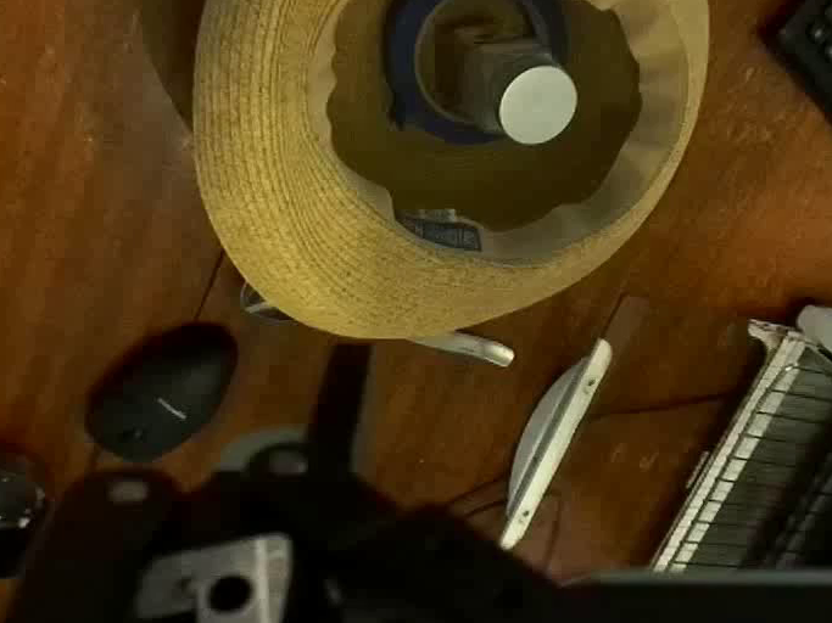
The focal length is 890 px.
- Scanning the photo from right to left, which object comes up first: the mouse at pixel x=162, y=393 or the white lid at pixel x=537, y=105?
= the white lid
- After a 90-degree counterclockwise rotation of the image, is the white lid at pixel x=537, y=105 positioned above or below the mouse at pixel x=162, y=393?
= above
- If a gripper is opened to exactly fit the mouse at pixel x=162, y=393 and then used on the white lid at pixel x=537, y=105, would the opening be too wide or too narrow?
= too wide
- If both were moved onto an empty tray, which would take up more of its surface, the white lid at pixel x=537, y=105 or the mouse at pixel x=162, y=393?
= the mouse
